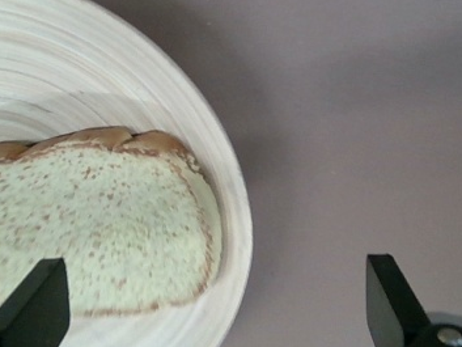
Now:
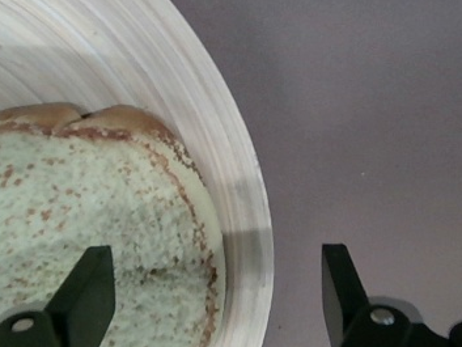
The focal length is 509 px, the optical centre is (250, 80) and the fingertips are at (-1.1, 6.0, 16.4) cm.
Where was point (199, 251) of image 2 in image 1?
[201, 224]
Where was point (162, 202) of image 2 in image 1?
[178, 194]
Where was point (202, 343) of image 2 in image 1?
[204, 279]
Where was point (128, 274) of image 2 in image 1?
[159, 234]
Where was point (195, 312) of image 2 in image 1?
[199, 260]
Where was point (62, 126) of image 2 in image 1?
[118, 145]
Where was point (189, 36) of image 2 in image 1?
[194, 95]
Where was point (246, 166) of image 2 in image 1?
[233, 173]
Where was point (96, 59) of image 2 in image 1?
[139, 102]
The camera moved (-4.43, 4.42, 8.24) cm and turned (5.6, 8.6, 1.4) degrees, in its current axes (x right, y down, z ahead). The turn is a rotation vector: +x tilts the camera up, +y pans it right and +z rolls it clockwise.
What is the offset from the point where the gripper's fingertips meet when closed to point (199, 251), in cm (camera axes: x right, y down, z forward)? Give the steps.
Same point in image 1: (201, 224)
Lens distortion: small
Corrected for the turn = (201, 224) rotated by (-5.6, -8.6, -1.4) degrees = (123, 286)
Shift in x = 123 - 199 = -76 px
Pixels from centre = 123 - 250 = -127 px
Depth = (focal length · move right - pixels from centre · move ahead) / shift = (509 · (-4.43) - (-127) · 8.24) / (-76) = (-2254.87 - (-1046.48)) / (-76) = -1208.39 / (-76) = 15.9 cm
Right of the camera = (x - centre x) · depth / focal length = (199 - 250) · 15.9 / 509 = -1.6 cm
Down from the camera = (y - centre y) · depth / focal length = (251 - 80) · 15.9 / 509 = 5.3 cm
Offset = (right, down, depth) - fingertips = (-1.6, 5.3, 15.9) - (-1.1, 6.0, 16.4) = (-0.5, -0.7, -0.5) cm
Between the fingers? yes
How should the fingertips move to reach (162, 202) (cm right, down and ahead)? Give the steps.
Same point in image 1: (178, 194)
Lens distortion: small
Corrected for the turn = (178, 194) rotated by (-5.6, -8.6, -1.4) degrees = (98, 255)
Shift in x = 98 - 162 = -64 px
Pixels from centre = 98 - 250 = -152 px
Depth = (focal length · move right - pixels from centre · move ahead) / shift = (509 · (-4.43) - (-152) · 8.24) / (-64) = (-2254.87 - (-1252.48)) / (-64) = -1002.39 / (-64) = 15.7 cm
Right of the camera = (x - centre x) · depth / focal length = (162 - 250) · 15.7 / 509 = -2.7 cm
Down from the camera = (y - centre y) · depth / focal length = (202 - 80) · 15.7 / 509 = 3.8 cm
Offset = (right, down, depth) - fingertips = (-2.7, 3.8, 15.7) - (-1.1, 6.0, 16.4) = (-1.6, -2.2, -0.7) cm
Between the fingers? no
